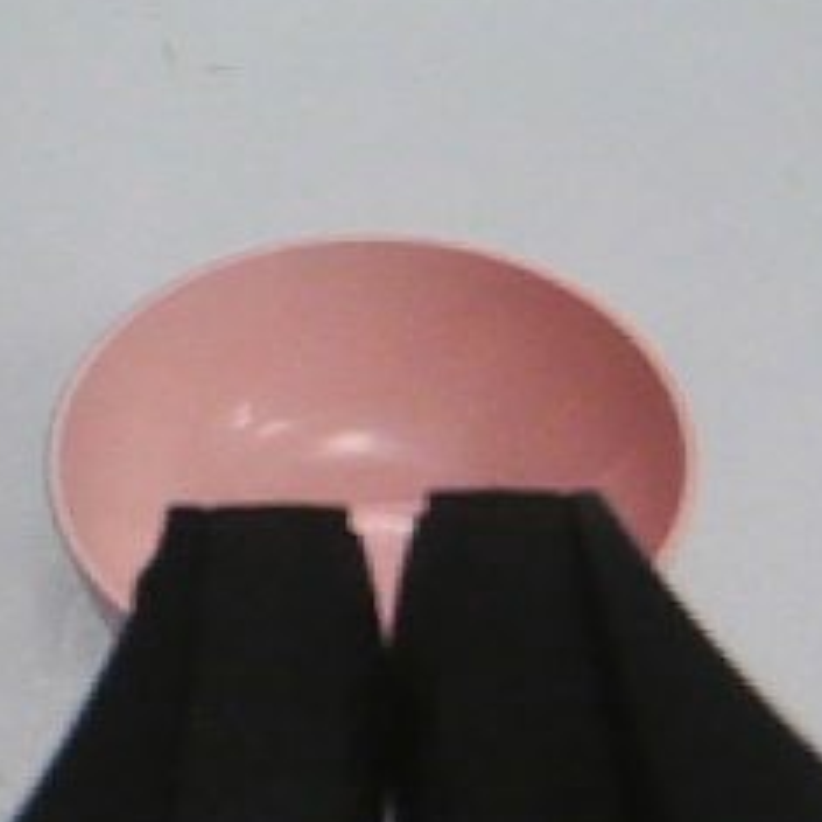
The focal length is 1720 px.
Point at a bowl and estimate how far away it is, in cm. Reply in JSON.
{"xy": [369, 376], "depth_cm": 40.5}
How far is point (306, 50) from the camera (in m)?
0.596
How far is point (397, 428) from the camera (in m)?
0.406
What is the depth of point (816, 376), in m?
0.458
